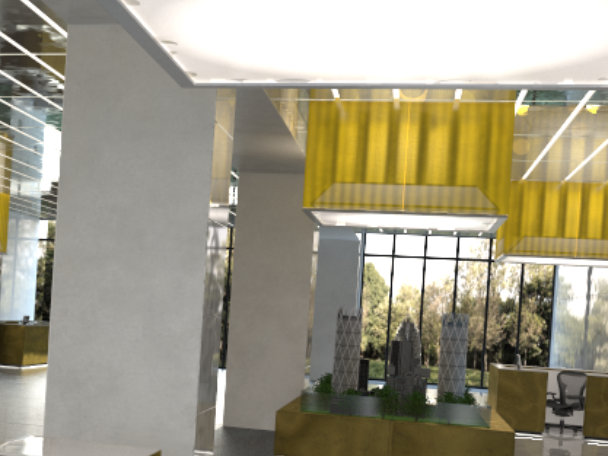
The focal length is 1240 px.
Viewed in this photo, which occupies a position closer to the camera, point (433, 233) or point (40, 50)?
point (40, 50)

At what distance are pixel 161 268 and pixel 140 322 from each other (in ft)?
1.96

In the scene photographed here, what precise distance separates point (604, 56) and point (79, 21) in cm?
621

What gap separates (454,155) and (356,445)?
4.83 meters

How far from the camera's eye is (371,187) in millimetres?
20717

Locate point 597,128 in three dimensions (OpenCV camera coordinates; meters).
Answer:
(4.74, -1.62, 23.12)

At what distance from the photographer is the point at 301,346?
1044 inches

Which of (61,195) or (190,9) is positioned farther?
(61,195)

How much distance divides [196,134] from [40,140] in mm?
14662

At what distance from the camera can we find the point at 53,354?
1294cm

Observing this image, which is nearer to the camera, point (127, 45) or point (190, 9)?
point (190, 9)

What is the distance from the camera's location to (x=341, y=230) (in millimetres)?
43703

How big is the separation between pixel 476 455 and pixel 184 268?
9.19 meters

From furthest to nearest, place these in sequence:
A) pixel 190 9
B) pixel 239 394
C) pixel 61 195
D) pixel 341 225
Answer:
pixel 239 394 → pixel 341 225 → pixel 61 195 → pixel 190 9

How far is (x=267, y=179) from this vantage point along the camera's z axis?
2683 cm

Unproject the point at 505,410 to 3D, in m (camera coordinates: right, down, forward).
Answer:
(4.49, 4.27, 30.80)

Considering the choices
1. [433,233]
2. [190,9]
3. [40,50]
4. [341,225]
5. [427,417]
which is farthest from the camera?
[433,233]

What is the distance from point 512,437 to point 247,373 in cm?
735

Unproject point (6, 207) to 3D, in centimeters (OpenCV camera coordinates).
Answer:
(-986, -77, 4130)

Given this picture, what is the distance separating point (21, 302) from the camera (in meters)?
50.9

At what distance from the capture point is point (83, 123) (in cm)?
1309

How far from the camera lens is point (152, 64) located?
13072 millimetres

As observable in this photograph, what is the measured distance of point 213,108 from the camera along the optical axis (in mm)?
12988
